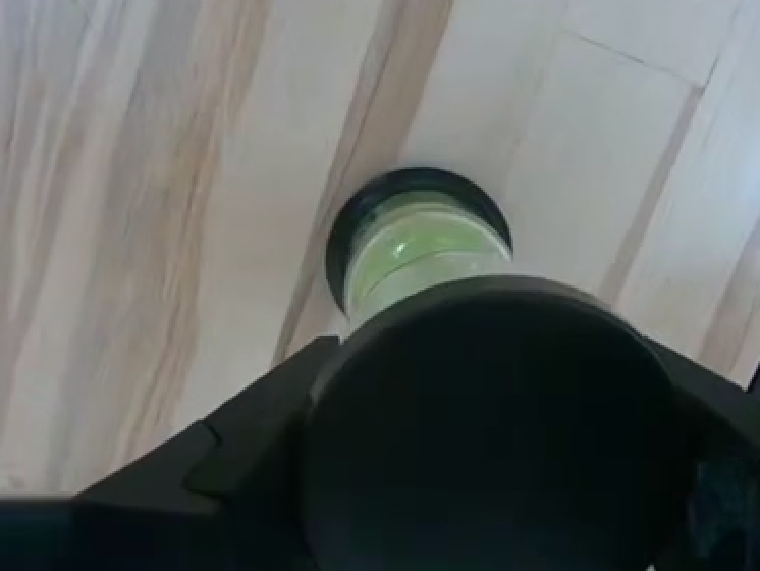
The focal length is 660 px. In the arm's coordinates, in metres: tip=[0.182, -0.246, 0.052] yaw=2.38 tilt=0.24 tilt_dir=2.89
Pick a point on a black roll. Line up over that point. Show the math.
Black roll: pixel (481, 433)
Where the gripper would land: (481, 360)
Offset right in the picture ~ -0.010 m
Offset up in the picture ~ 0.004 m
Picture right, in the arm's axes = (cos(yaw), sin(yaw)) = (cos(2.38), sin(2.38)) = (-0.724, 0.690)
Picture up, in the arm's axes = (-sin(yaw), cos(yaw)) = (-0.690, -0.724)
Move = offset right * picture right + offset up * picture up = -0.010 * (-0.724, 0.690) + 0.004 * (-0.690, -0.724) = (0.004, -0.010) m
New position = tip + move = (0.182, -0.246) + (0.004, -0.010) = (0.186, -0.256) m
Length of the move = sqrt(0.004**2 + (-0.010)**2) = 0.011 m
Lined up to begin with (within 0.02 m)? 0.011 < 0.02, so yes
